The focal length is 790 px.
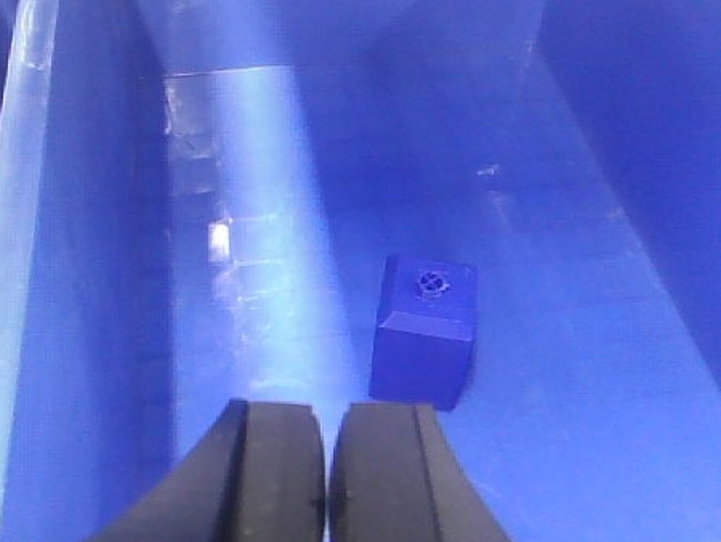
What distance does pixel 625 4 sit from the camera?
0.48 metres

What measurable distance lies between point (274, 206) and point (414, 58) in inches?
7.05

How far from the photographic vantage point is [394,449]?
10.6cm

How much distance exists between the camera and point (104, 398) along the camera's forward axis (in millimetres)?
332

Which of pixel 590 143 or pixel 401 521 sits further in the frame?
pixel 590 143

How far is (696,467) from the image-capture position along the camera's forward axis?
0.40 m

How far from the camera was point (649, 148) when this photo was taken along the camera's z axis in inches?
18.62

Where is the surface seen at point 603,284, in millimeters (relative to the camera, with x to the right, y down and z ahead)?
(139, 8, 470)

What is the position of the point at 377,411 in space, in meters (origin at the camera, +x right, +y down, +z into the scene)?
(0.002, 0.021, 0.116)

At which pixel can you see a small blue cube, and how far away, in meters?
(423,332), 0.359 meters

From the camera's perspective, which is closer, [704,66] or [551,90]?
[704,66]

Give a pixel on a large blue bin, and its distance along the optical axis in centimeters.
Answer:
(69, 244), 31.1 centimeters

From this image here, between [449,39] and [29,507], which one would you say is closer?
[29,507]

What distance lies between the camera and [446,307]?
1.195 feet

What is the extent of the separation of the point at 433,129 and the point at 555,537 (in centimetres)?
28.7

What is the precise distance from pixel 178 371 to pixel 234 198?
13.2 cm

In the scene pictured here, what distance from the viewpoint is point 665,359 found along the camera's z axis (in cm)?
43.6

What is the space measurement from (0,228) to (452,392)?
0.732 feet

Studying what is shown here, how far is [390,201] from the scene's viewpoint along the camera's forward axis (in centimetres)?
51.0
